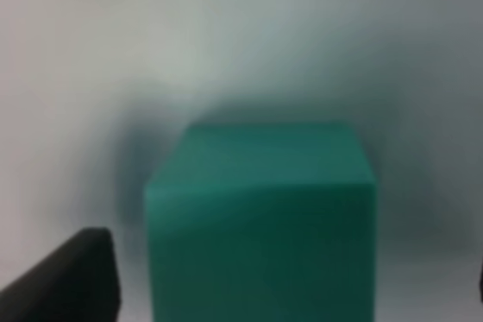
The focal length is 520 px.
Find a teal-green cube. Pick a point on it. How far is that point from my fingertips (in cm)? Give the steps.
Where the fingertips would meet: pixel (288, 246), depth ≈ 12.0 cm
Teal-green cube: pixel (263, 219), depth ≈ 10.0 cm
Forward = object depth − fingertip depth = 10.0 − 12.0 = -2.0 cm
Right of the fingertips ≈ -0.5 cm
Down from the fingertips ≈ -1.0 cm
Distance = √(forward² + right² + down²) = √((-2.0)² + (-0.5)² + (-1.0)²) = 2.3 cm
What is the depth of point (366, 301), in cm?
10.4
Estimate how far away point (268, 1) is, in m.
0.13
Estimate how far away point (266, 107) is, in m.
0.14
